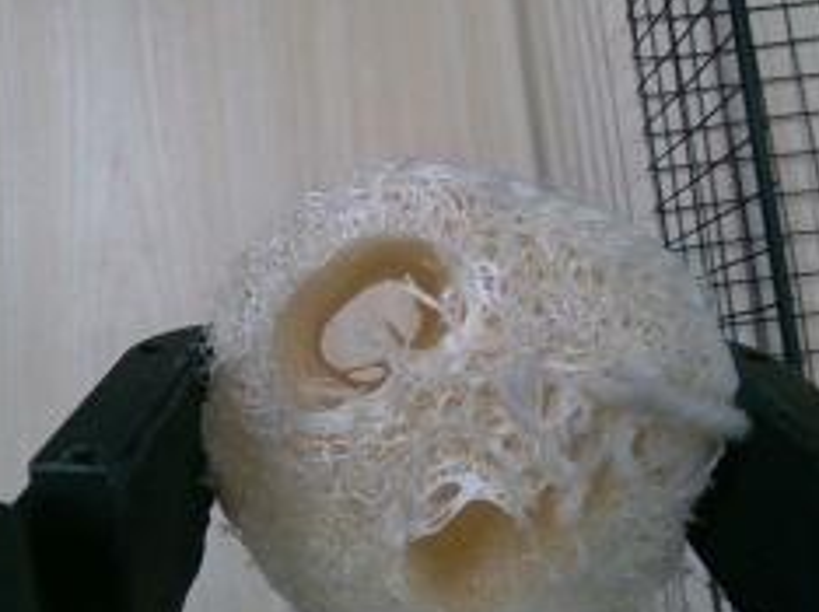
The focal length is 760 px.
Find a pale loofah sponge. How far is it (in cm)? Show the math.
Position in the image: (474, 417)
Opposite edges: (219, 306), (680, 525)
Size in pixels = √((680 − 219)² + (525 − 306)²) = 510 px
Actual size ≈ 5.8 cm
Depth = focal length × actual size ÷ size in pixels = 760 × 5.8 ÷ 510 = 8.6 cm
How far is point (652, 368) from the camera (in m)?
0.079
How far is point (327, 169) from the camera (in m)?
0.255
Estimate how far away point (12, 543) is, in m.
0.063
